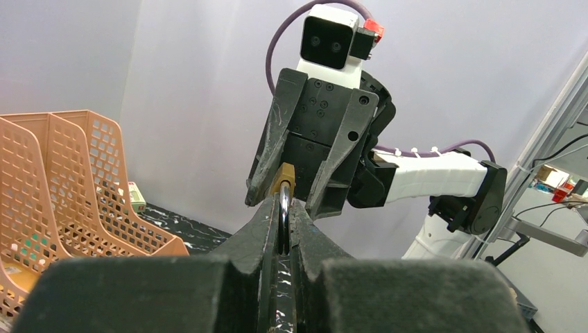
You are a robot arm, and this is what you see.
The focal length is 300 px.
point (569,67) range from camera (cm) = 67.9
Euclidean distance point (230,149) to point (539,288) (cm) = 281.4
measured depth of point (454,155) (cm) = 45.8
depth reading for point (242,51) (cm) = 75.9
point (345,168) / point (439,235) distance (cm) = 35.5
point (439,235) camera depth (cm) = 50.3
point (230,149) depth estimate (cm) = 82.9
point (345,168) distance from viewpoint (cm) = 23.9
